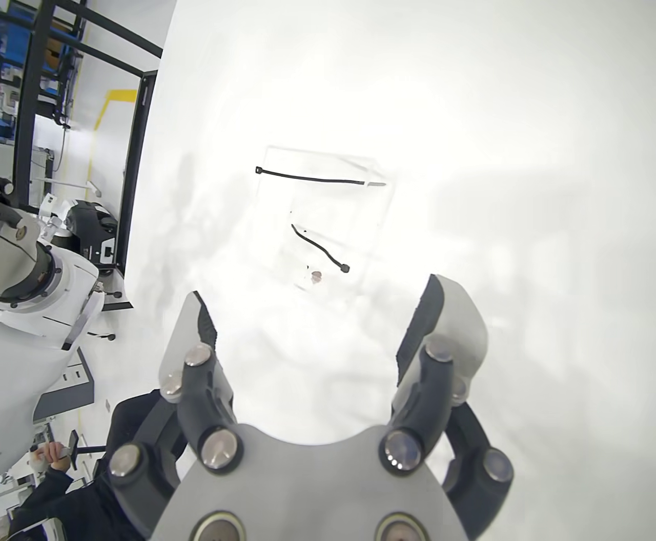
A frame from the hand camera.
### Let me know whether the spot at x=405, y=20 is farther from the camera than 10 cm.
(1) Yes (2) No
1

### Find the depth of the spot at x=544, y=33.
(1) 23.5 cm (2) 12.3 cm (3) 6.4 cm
2

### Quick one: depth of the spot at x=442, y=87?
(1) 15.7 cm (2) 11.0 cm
1

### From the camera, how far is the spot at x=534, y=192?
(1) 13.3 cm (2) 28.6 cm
1

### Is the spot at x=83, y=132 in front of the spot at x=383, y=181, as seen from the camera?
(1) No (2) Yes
1

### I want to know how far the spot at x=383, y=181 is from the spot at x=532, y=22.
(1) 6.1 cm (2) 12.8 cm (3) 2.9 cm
2

